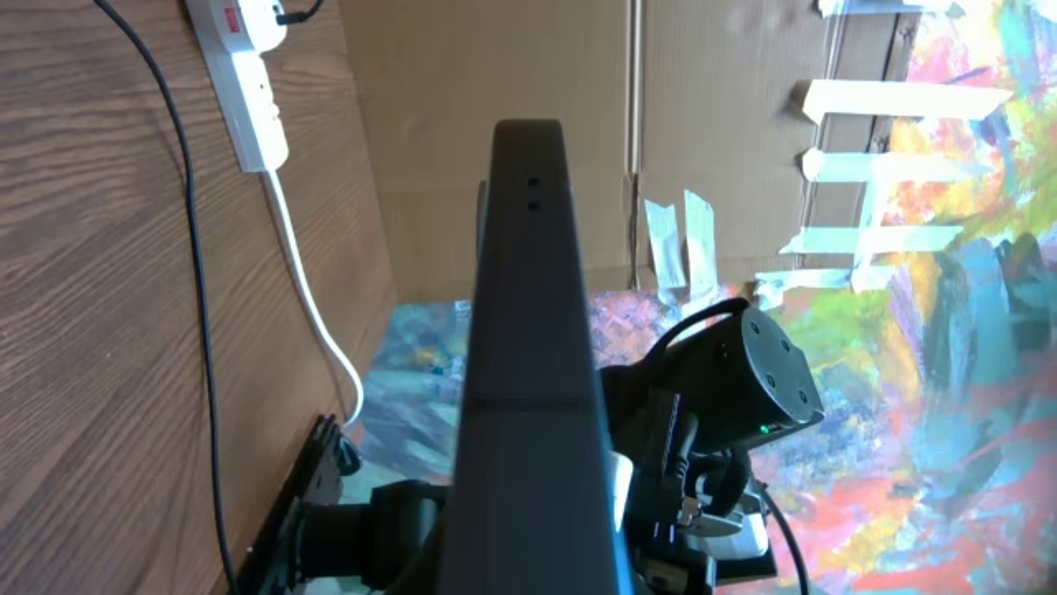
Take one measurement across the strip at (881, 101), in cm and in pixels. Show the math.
Physical span: about 33.1 cm
Endpoints: (805, 101), (1003, 101)
Apparent span = 1003 - 805 = 198 px
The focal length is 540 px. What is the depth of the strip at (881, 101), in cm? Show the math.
Distance = focal length * physical span / apparent span = 540 * 33.1 / 198 = 90.3 cm
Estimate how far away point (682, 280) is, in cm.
99.6
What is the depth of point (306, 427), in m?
0.581
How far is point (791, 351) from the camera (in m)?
0.266
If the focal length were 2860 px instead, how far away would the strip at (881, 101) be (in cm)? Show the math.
Distance = focal length * physical span / apparent span = 2860 * 33.1 / 198 = 478.1 cm
